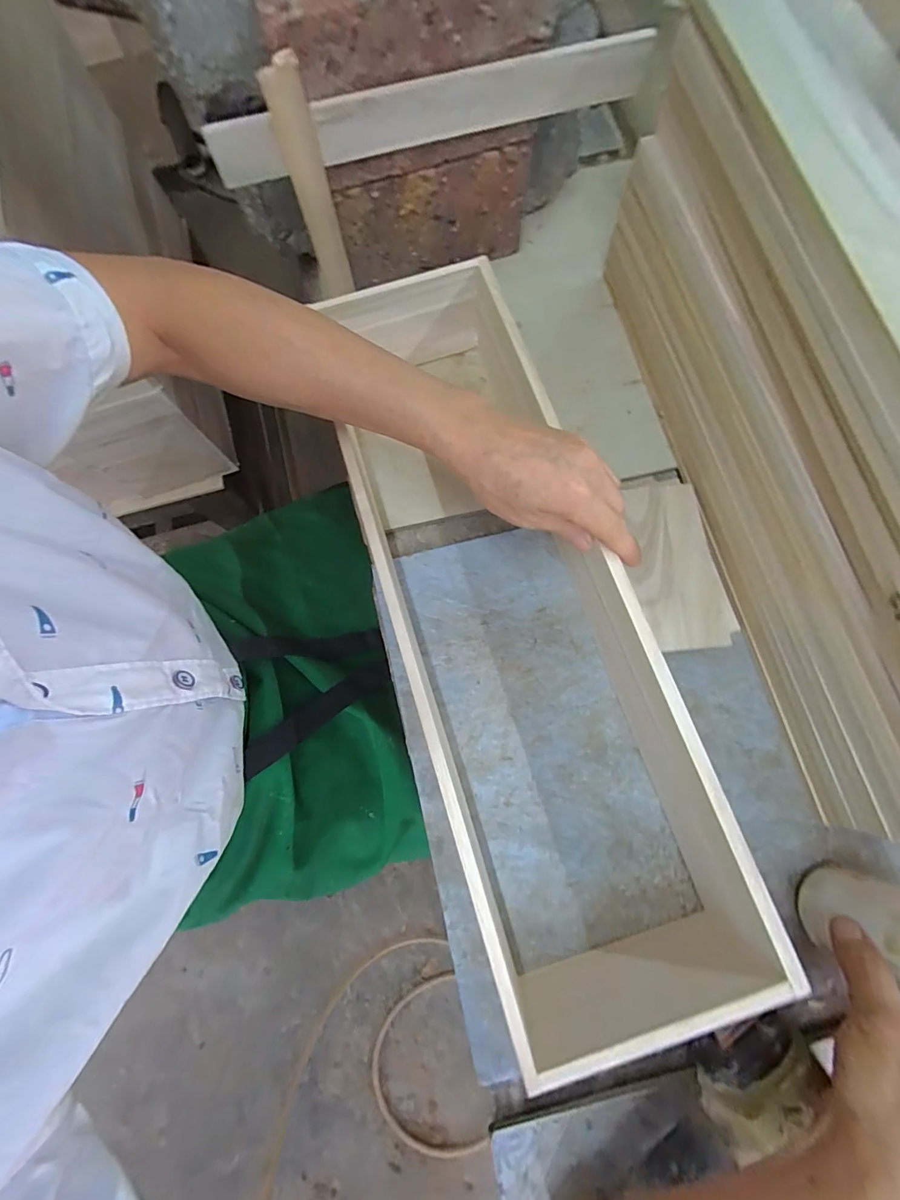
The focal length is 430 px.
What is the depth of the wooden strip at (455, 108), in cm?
34.7
